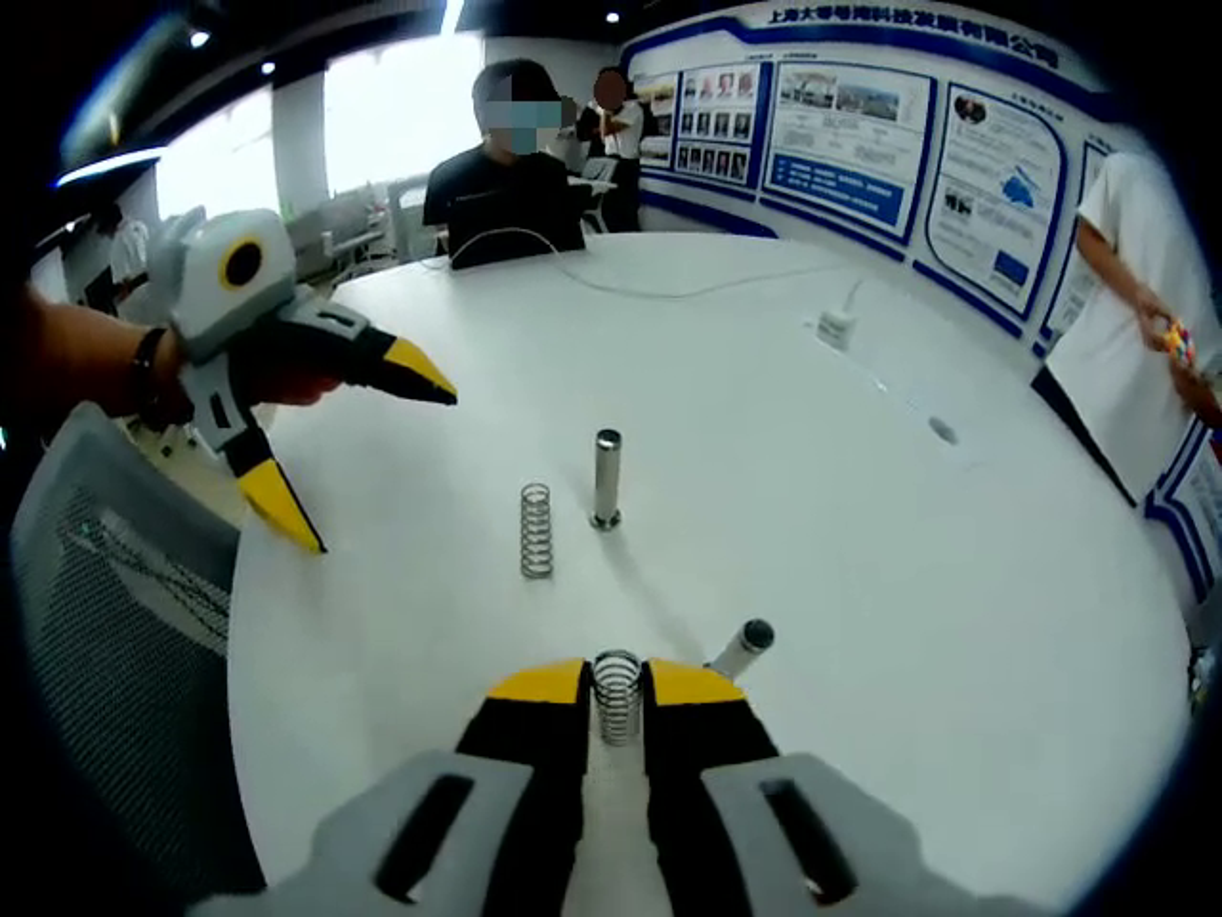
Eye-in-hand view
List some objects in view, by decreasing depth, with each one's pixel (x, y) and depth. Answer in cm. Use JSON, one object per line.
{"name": "black laptop", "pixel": [506, 224], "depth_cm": 51.6}
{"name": "white power adapter", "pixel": [835, 327], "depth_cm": 38.6}
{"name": "metal cylindrical pin", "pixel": [606, 514], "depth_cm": 20.7}
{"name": "metal cylindrical pin", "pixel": [753, 639], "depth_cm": 11.3}

